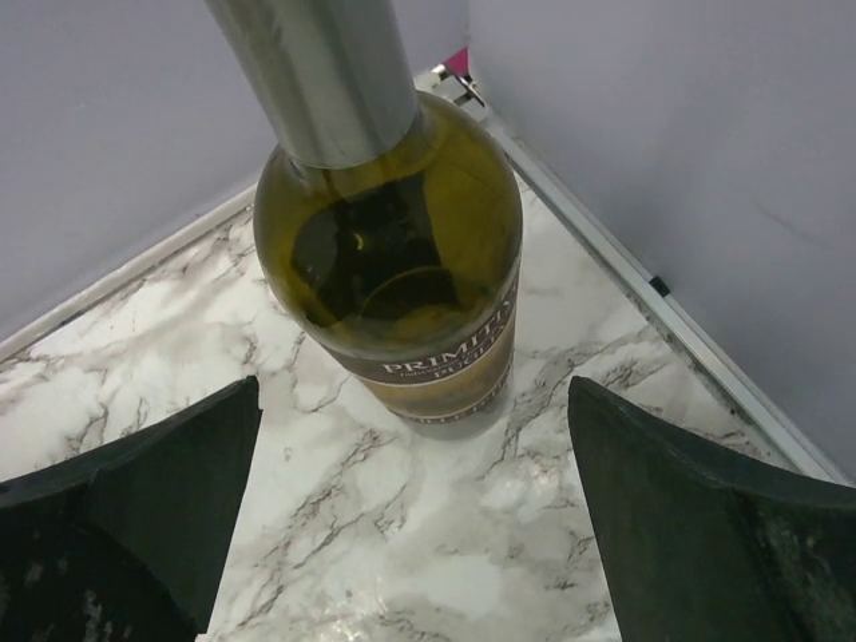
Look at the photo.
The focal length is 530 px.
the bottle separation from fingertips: 2 in.
